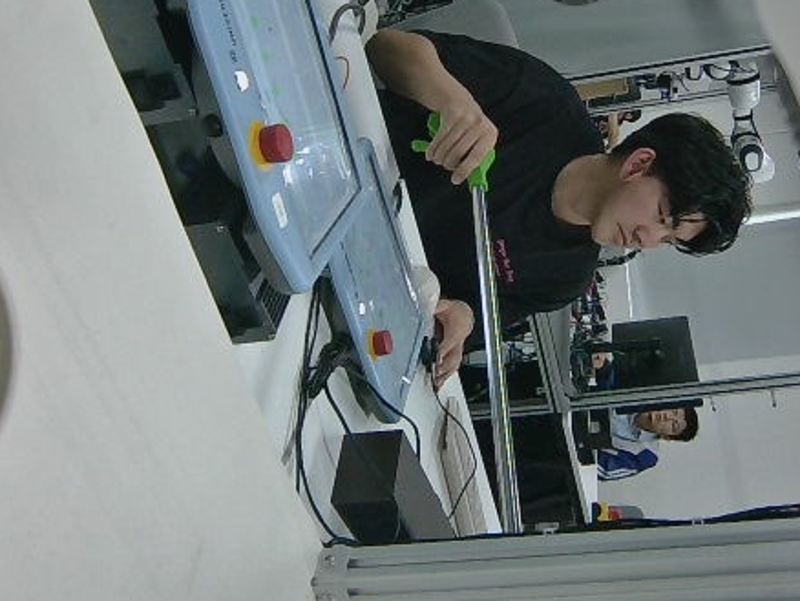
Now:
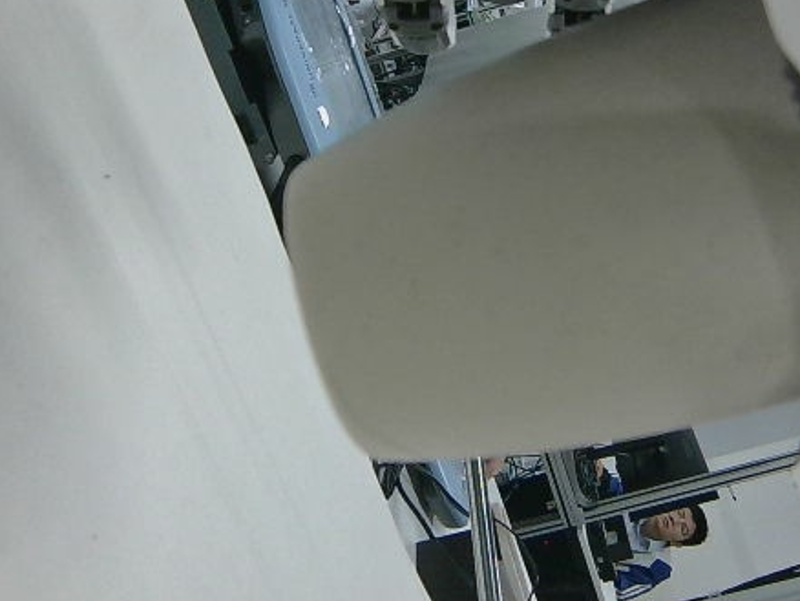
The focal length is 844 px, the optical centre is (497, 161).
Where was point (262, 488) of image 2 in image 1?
[107, 423]
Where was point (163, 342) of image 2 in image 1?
[10, 314]
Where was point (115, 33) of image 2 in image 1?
out of view
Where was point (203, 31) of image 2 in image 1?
out of view
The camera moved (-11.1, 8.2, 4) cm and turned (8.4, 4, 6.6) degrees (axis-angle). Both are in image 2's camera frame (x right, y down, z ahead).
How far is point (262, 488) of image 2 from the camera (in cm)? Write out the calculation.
Same point in image 1: (107, 423)
Lens distortion: small
Corrected for the turn = (107, 423) rotated by (-8.4, -4, -6.6) degrees = (49, 631)
Disparity in x = 49 − 262 = -213 px
Pixels from centre = 49 − 497 = -448 px
Depth = (focal length × move right − pixels from centre × move ahead) / disparity = (844 × (-11.1) − (-448) × 4) / (-213) = (-9368.4 − (-1792)) / (-213) = -7576.4 / (-213) = 35.6 cm
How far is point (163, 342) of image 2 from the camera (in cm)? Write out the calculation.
Same point in image 1: (10, 314)
Lens distortion: small
Corrected for the turn = (10, 314) rotated by (-8.4, -4, -6.6) degrees = (-66, 521)
Disparity in x = -66 − 163 = -229 px
Pixels from centre = -66 − 497 = -563 px
Depth = (focal length × move right − pixels from centre × move ahead) / disparity = (844 × (-11.1) − (-563) × 4) / (-229) = (-9368.4 − (-2252)) / (-229) = -7116.4 / (-229) = 31.1 cm
